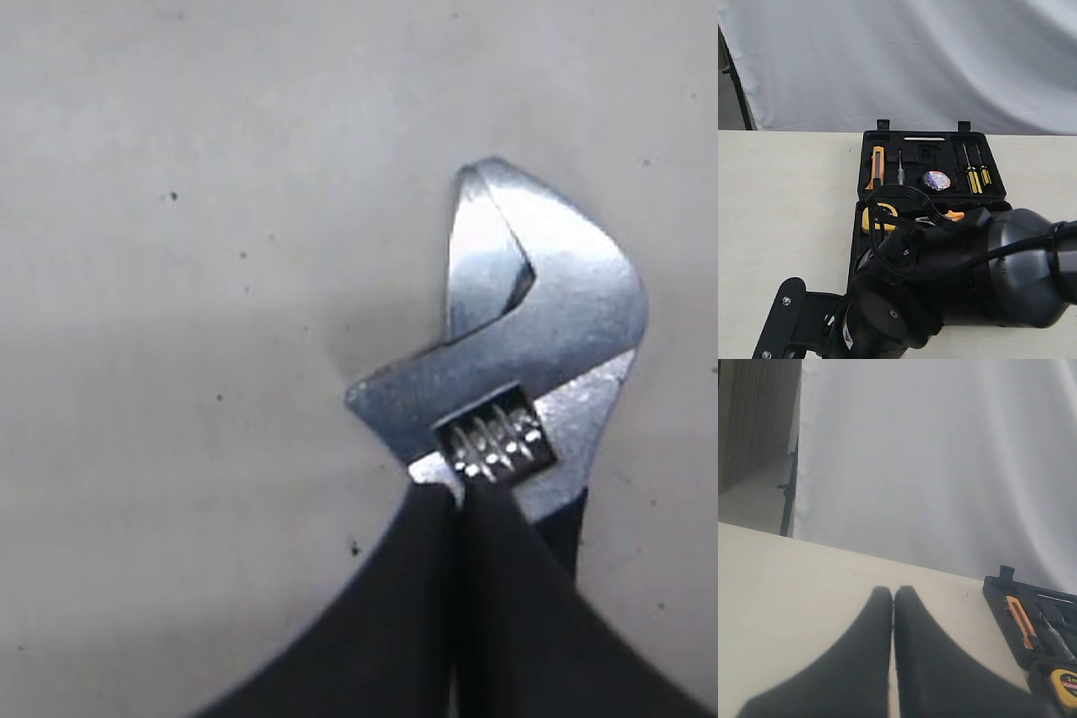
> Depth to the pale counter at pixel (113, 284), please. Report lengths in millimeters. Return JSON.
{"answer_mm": 154}
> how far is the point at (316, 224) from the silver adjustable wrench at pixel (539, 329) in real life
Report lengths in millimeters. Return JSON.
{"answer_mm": 41}
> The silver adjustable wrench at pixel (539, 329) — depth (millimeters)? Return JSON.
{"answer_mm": 153}
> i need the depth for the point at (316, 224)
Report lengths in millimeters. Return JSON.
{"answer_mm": 153}
